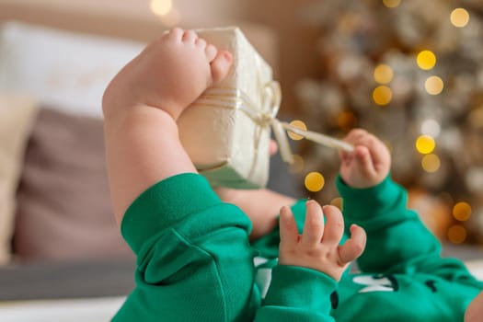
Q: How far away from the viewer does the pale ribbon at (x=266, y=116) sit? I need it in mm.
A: Around 760 mm.
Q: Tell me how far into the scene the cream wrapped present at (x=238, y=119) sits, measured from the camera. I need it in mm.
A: Around 712 mm.
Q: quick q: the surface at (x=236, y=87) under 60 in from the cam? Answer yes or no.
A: Yes.
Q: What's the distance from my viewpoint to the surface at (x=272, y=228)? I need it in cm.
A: Around 80.4 cm.
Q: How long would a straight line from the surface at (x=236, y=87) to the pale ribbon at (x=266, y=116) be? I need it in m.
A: Around 0.057 m.
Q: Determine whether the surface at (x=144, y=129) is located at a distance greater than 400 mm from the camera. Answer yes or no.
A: Yes.
